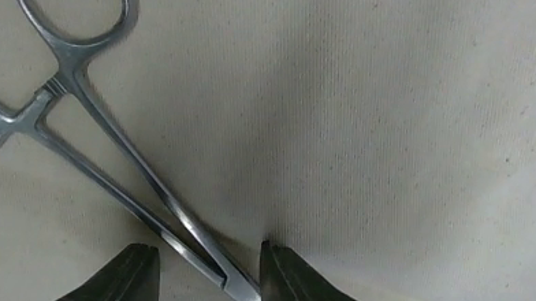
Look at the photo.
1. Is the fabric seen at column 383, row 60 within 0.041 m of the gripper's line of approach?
nope
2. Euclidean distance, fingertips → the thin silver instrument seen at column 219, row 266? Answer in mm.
9 mm from the fingertips.
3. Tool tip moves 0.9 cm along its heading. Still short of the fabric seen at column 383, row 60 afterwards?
yep
